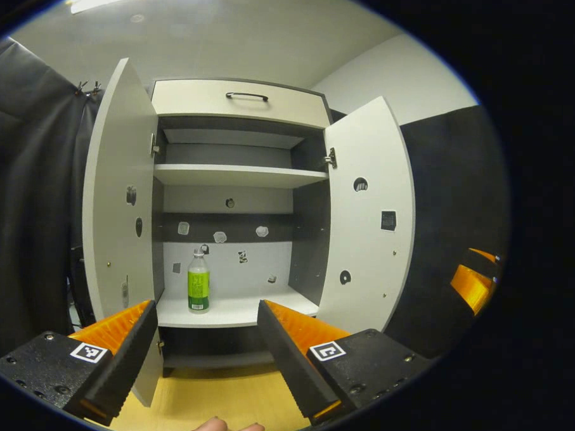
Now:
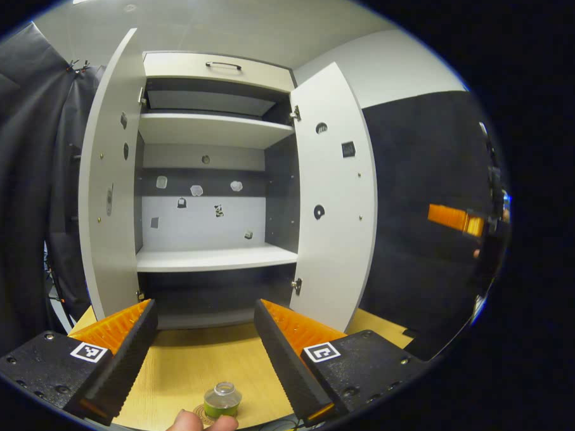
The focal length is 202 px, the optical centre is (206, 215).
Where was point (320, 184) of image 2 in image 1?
[351, 250]
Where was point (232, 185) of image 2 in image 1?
[257, 230]
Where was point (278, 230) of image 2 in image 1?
[303, 277]
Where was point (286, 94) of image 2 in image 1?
[320, 130]
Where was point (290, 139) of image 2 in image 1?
[323, 185]
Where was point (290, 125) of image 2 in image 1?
[324, 171]
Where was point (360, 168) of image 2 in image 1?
[397, 245]
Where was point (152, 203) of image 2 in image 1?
[173, 249]
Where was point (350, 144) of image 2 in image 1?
[391, 215]
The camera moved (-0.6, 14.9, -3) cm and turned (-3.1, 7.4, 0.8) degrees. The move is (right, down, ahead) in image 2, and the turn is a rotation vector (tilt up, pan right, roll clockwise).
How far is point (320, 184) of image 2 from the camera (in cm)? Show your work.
Same point in image 1: (351, 250)
Lens distortion: too large to triangulate
Estimated depth ≈ 44.4 cm
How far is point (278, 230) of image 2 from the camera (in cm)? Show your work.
Same point in image 1: (303, 277)
Lens distortion: too large to triangulate
Estimated depth ≈ 66.9 cm
